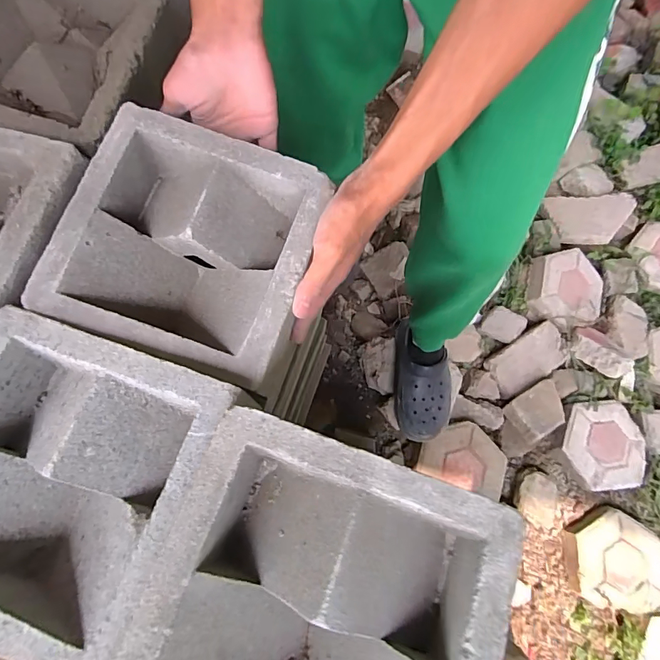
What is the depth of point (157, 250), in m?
0.341
